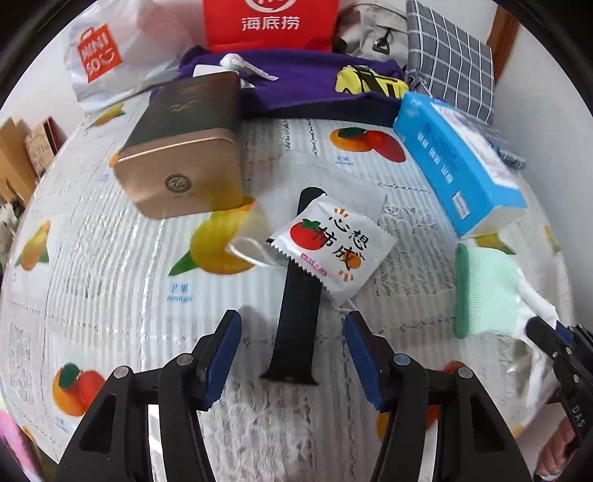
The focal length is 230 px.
> What is the distance between the camera and the point at <221, 134>?
Estimated at 10.5 cm.
> How far is the point at <287, 97> from the point at <304, 68>?
It's about 18.7 cm.
> Check: the point at <206, 283> nearer than 30 cm to camera? True or false?
true
